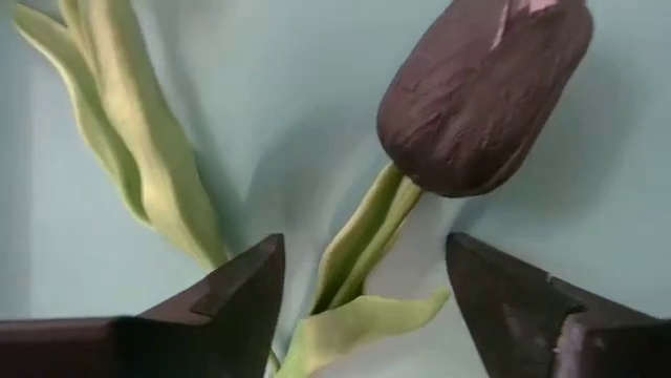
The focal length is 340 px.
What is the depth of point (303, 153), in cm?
9.9
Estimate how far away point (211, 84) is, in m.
0.10
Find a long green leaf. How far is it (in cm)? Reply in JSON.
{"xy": [373, 318], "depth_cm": 10.1}
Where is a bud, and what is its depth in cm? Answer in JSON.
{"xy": [474, 92], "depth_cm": 6.5}
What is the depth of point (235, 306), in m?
0.07
